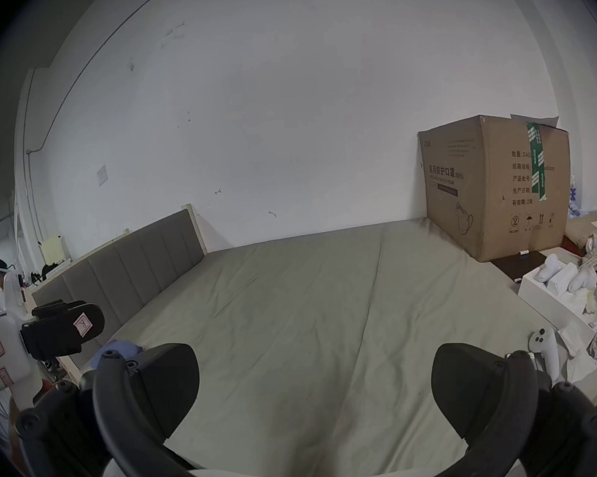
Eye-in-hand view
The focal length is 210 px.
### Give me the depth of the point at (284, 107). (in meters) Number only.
1.057

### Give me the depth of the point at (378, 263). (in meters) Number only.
0.742

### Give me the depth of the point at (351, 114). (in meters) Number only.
1.003

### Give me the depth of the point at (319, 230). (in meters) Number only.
1.271

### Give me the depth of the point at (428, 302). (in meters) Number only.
0.472

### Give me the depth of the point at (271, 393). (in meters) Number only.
0.348

